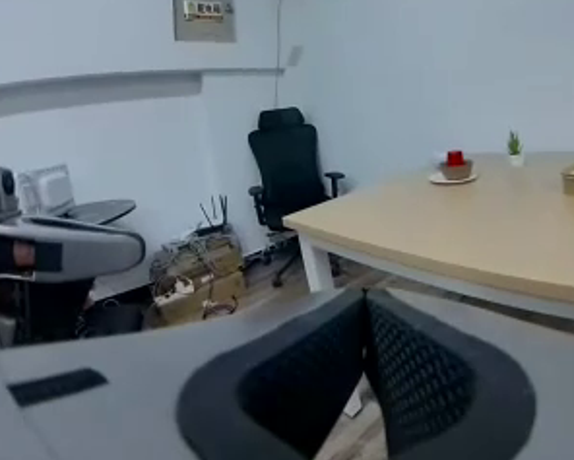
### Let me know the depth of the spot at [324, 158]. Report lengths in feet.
7.3 feet

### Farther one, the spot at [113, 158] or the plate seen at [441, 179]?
The spot at [113, 158]

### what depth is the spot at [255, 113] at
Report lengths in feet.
7.1 feet

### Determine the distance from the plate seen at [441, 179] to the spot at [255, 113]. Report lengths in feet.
5.6 feet

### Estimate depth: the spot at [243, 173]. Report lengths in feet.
7.4 feet

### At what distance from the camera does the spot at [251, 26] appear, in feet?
6.3 feet

